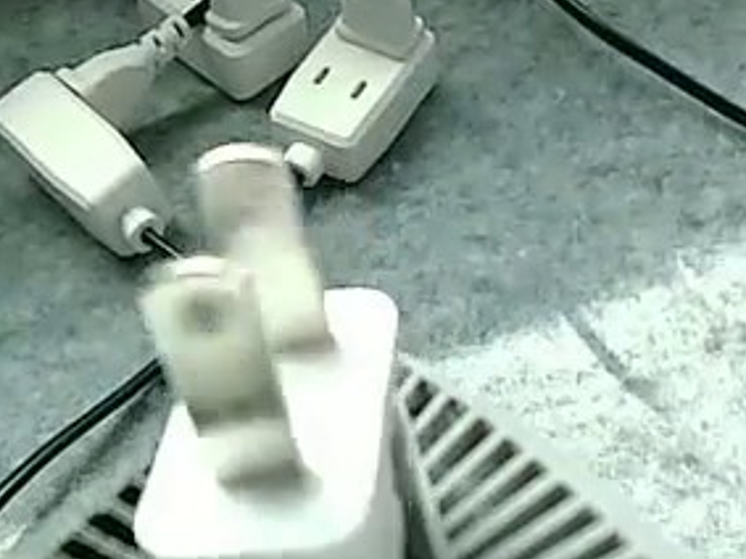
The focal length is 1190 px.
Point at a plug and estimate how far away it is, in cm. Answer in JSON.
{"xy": [346, 104], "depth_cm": 31.7}
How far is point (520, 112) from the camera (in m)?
0.341
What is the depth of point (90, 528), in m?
0.094
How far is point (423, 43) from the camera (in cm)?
33.1
